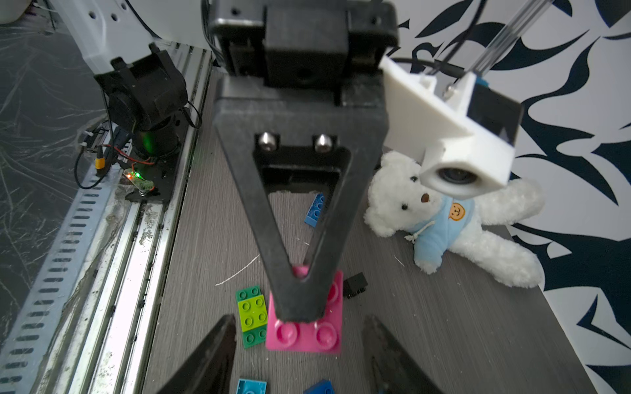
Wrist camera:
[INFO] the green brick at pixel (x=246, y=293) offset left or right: 3.2 in left
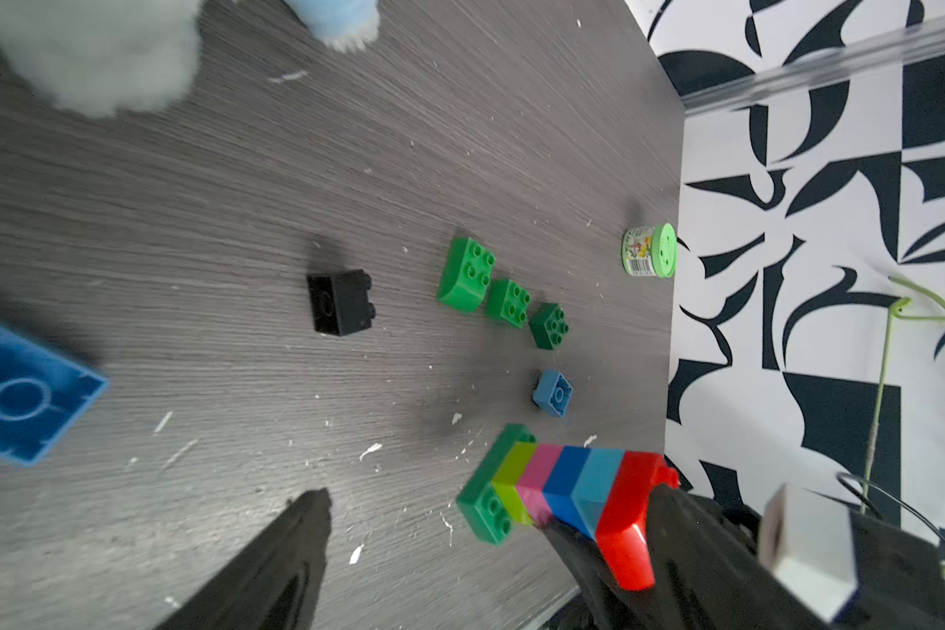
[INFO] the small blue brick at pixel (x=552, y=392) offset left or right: 2.6 in right
